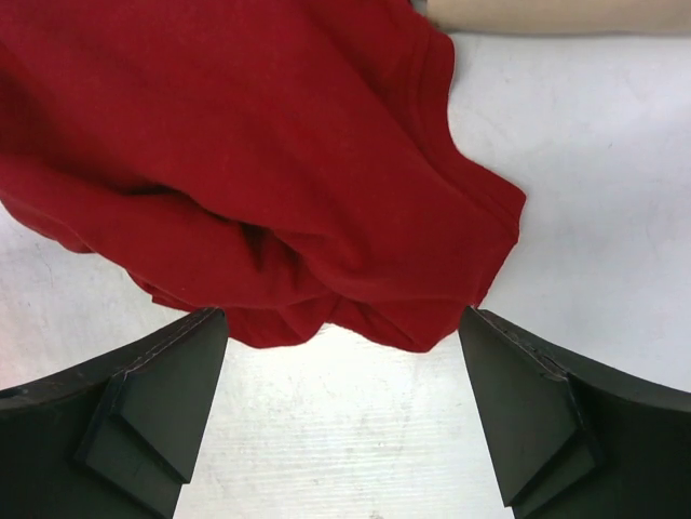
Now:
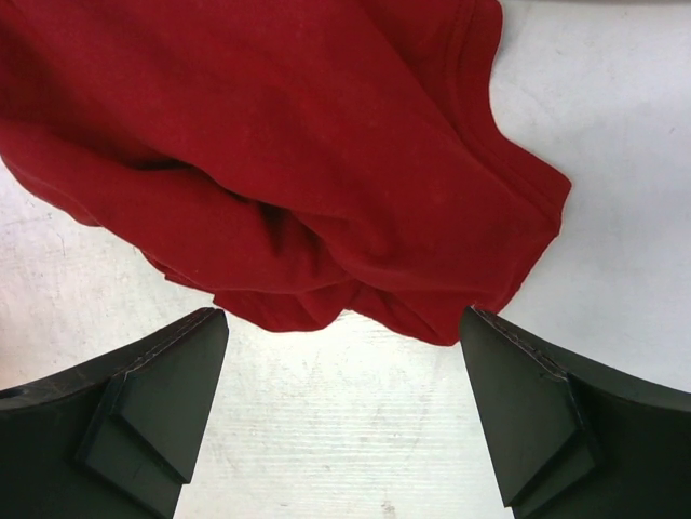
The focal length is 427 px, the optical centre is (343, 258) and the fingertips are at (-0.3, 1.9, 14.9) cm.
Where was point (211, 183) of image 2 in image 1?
[194, 206]
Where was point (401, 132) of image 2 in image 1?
[369, 153]
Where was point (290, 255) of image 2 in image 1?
[272, 271]
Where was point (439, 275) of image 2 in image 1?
[411, 284]
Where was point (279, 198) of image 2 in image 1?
[259, 217]
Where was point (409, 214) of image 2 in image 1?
[380, 228]
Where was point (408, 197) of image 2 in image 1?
[379, 212]
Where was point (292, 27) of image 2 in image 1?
[267, 60]
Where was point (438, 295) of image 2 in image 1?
[412, 304]
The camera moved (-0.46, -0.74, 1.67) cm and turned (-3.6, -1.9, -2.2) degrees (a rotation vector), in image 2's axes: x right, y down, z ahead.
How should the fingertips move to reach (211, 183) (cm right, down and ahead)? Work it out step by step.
Match in image 1: (194, 206)
Lens distortion: small
Corrected for the turn = (194, 206) rotated by (3.6, 1.9, 2.2) degrees = (211, 174)
Disparity in y = 174 − 183 = -9 px, too small to triangulate
Estimated depth ≈ 21.1 cm
Right of the camera = (x − centre x) × depth / focal length = (211 − 343) × 21.1 / 427 = -6.5 cm
Down from the camera = (y − centre y) × depth / focal length = (183 − 258) × 21.1 / 427 = -3.7 cm
From the fingertips = (right, down, depth) − fingertips = (-6.5, -3.7, 21.1) − (-0.3, 1.9, 14.9) = (-6.2, -5.6, 6.2) cm
Between the fingers? no
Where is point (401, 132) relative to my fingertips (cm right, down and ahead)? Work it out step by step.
Match in image 1: (369, 153)
Lens distortion: small
Corrected for the turn = (369, 153) rotated by (3.6, 1.9, 2.2) degrees = (388, 125)
Disparity in x = 388 − 401 = -13 px
Pixels from centre = 388 − 343 = 45 px
Depth = (focal length × move right − pixels from centre × move ahead) / disparity = (427 × (-0.46) − 45 × 1.67) / (-13) = (-196.42 − 75.15) / (-13) = -271.57 / (-13) = 20.9 cm
Right of the camera = (x − centre x) × depth / focal length = (401 − 343) × 20.9 / 427 = 2.8 cm
Down from the camera = (y − centre y) × depth / focal length = (132 − 258) × 20.9 / 427 = -6.2 cm
From the fingertips = (right, down, depth) − fingertips = (2.8, -6.2, 20.9) − (-0.3, 1.9, 14.9) = (3.1, -8.1, 6.0) cm
Between the fingers? no
